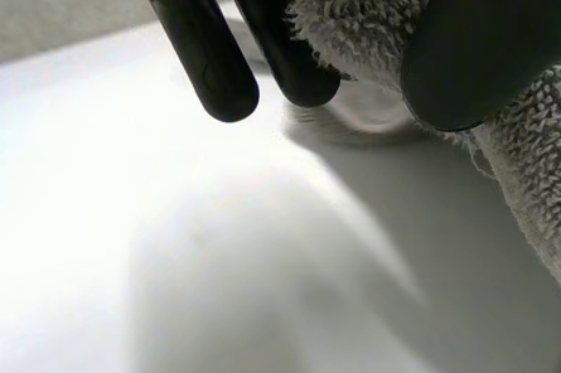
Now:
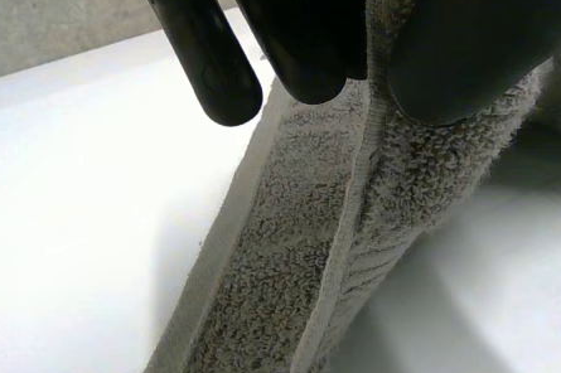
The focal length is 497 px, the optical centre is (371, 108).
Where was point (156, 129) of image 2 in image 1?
[22, 164]
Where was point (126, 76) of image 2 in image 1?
[0, 107]
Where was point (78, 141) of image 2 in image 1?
out of view
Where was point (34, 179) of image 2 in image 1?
out of view
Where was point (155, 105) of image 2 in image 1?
[25, 139]
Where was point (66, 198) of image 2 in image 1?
out of view
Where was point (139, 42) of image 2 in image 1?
[20, 67]
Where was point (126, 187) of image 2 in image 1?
out of view
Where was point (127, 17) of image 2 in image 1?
[8, 41]
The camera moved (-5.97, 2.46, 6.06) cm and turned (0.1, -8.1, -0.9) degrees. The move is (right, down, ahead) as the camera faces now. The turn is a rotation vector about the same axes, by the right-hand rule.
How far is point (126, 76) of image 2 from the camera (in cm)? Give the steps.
In image 1: (0, 107)
Lens distortion: small
Corrected for the turn = (0, 107) rotated by (-0.1, 8.1, 0.9) degrees = (100, 103)
Shift in y = 103 - 76 = 27 px
Pixels from centre = 103 - 108 = -5 px
Depth = (focal length * move down - pixels from centre * move ahead) / shift = (497 * 2.46 - (-5) * 6.06) / 27 = (1222.62 - (-30.3)) / 27 = 1252.92 / 27 = 46.4 cm
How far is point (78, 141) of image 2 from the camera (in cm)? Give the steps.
In image 1: out of view, so can't triangulate
Depth ≈ 34.8 cm
